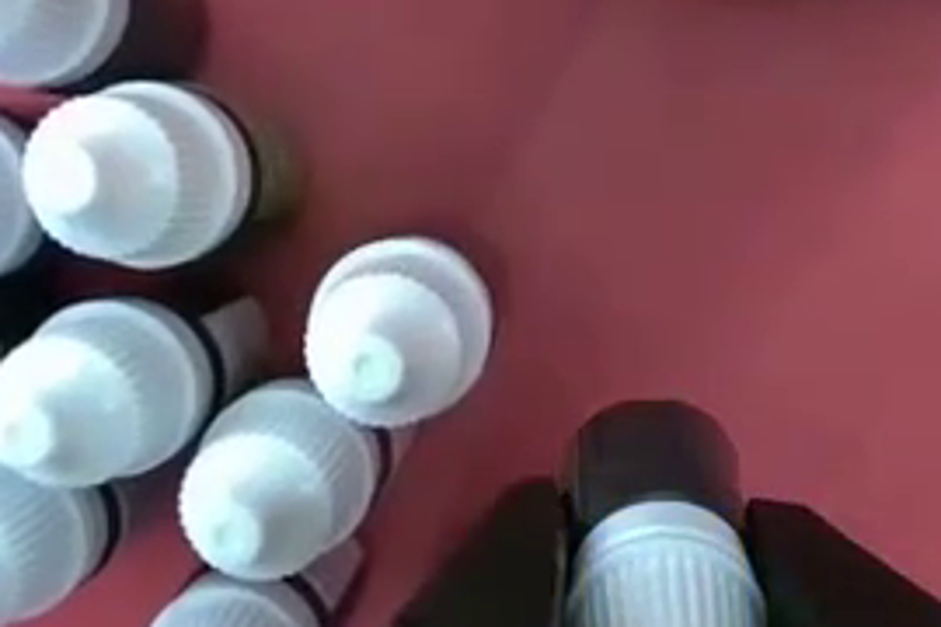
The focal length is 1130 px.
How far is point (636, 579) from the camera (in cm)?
8.3
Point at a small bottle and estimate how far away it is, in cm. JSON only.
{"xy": [656, 618], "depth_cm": 8.0}
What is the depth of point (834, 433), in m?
0.154
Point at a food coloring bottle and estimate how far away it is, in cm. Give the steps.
Pixel: (102, 384)
Edge pixels: (127, 301), (127, 475)
Size in pixels = 475 − 301 = 174 px
True size ≈ 1.9 cm
Depth = focal length × true size / size in pixels = 1130 × 1.9 / 174 = 12.3 cm
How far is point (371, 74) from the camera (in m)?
0.147
